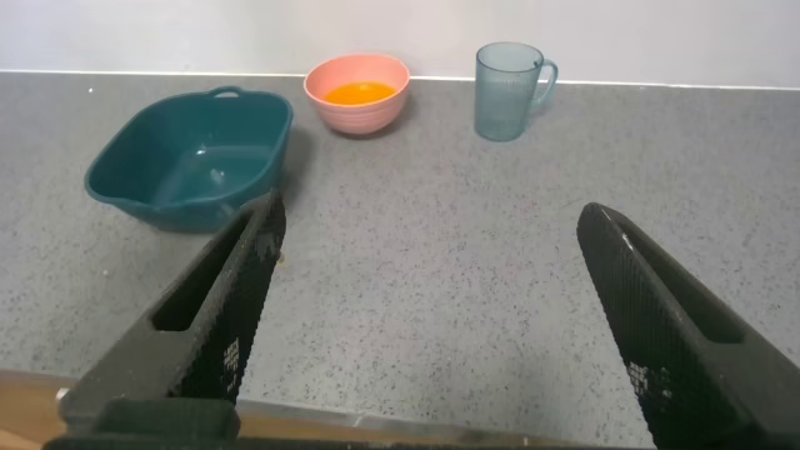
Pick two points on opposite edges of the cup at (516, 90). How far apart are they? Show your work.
Physical span ~ 12.3 cm
Edge pixels: (516, 43), (516, 136)
Span in pixels = 136 - 43 = 93 px
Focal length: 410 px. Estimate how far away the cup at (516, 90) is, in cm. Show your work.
Depth = focal length * physical span / span in pixels = 410 * 12.3 / 93 = 54.2 cm
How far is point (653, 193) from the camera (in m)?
0.490
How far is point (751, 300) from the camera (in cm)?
38.6
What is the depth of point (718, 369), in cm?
7.0
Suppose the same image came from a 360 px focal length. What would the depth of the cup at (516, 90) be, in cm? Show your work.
Depth = focal length * physical span / span in pixels = 360 * 12.3 / 93 = 47.6 cm
